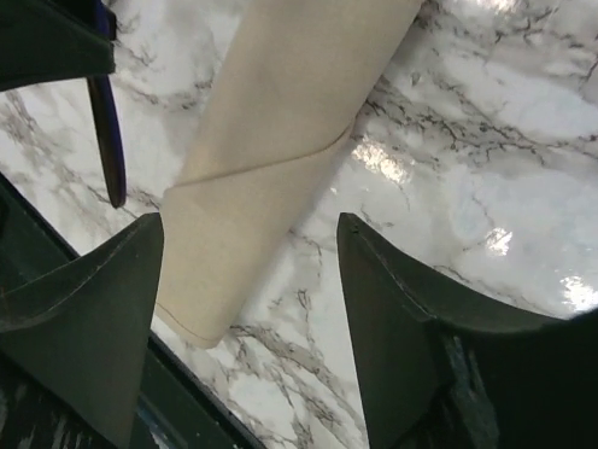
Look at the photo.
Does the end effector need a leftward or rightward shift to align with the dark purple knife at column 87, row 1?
left
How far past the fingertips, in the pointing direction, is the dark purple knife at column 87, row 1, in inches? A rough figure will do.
3 inches
